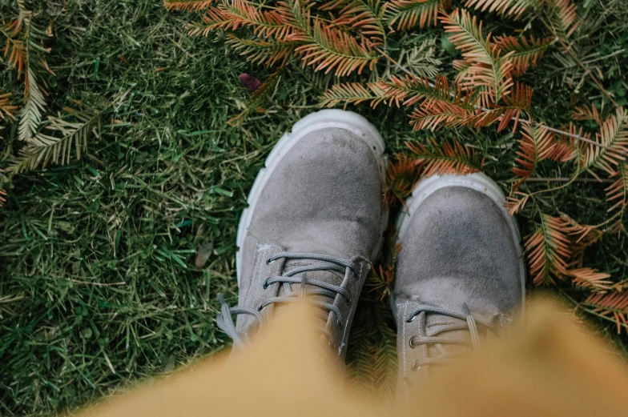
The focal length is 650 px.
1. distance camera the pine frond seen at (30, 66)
about 51.3 cm
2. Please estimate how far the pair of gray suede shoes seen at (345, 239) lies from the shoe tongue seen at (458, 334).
about 11.1 cm
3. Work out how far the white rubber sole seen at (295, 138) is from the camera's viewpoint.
about 52.5 cm
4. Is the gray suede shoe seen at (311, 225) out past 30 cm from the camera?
yes
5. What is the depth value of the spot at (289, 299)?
about 47.9 cm
